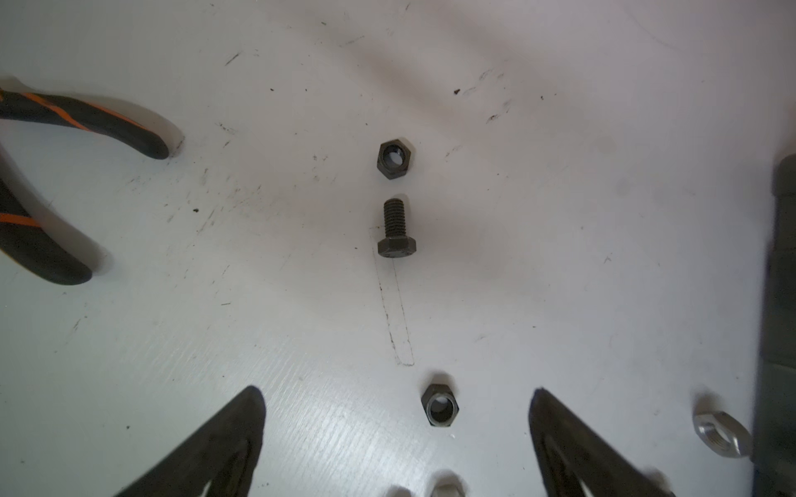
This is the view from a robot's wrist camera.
To correct an aim that landed on the silver nut at pixel x=721, y=434 when the black nut at pixel x=440, y=405 was the target, which way in the image should it move, left or right?
Left
A point one quarter of the way from the black nut at pixel x=440, y=405 toward the silver nut at pixel x=721, y=434 lies on which side of the black nut at pixel x=440, y=405, right or left?
Right
